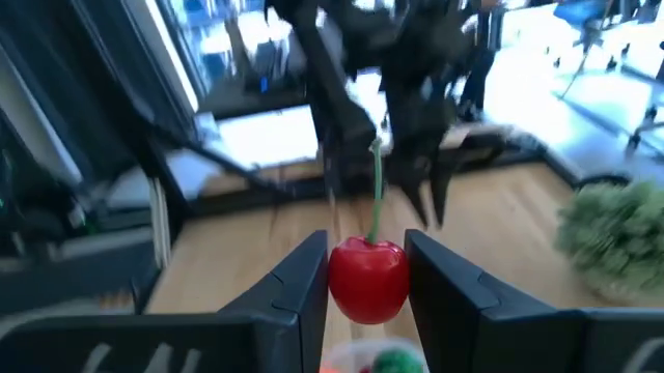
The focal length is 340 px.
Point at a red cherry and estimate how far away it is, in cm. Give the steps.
Pixel: (367, 275)
Endpoints: (368, 241), (368, 323)
Apparent size = 323 - 241 = 82 px
Physical size ≈ 2.4 cm
Depth = focal length * physical size / apparent size = 340 * 2.4 / 82 = 10.0 cm
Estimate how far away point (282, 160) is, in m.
0.833
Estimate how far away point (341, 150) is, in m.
0.655
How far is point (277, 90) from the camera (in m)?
1.128
